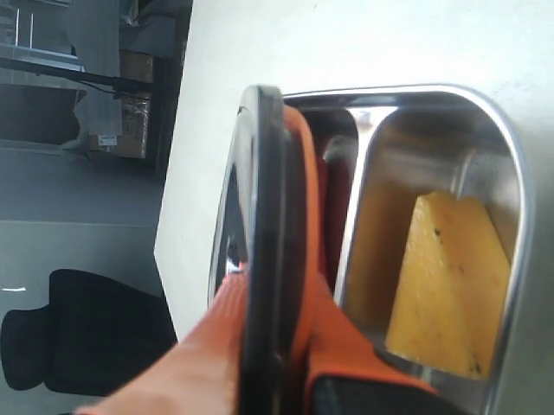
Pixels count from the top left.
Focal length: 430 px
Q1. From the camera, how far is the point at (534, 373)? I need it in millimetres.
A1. About 150 millimetres.

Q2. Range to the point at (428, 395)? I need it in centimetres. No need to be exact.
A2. About 6 centimetres.

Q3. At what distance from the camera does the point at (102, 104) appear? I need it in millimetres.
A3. About 1811 millimetres.

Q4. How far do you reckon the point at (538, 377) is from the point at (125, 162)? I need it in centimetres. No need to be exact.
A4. About 203 centimetres.

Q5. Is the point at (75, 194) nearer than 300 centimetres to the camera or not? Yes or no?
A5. Yes.

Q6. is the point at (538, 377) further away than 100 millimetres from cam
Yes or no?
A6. Yes.

